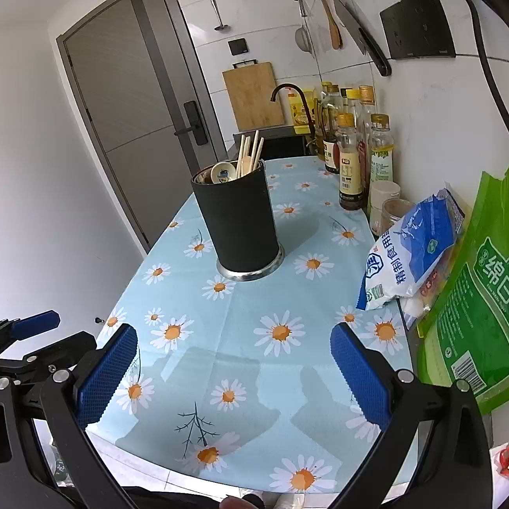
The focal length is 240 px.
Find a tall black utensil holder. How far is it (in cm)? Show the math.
Pixel: (239, 223)
Edge pixels: (208, 228), (272, 214)
Size in the image = √((272 - 208)² + (228 - 214)²) = 66 px
Physical size ≈ 9.7 cm
Distance = focal length × physical size / size in the image = 240 × 9.7 / 66 = 35.3 cm
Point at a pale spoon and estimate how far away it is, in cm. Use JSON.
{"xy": [222, 172], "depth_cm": 37.4}
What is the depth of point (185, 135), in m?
1.286
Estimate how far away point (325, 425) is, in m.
0.187
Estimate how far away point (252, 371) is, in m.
0.261
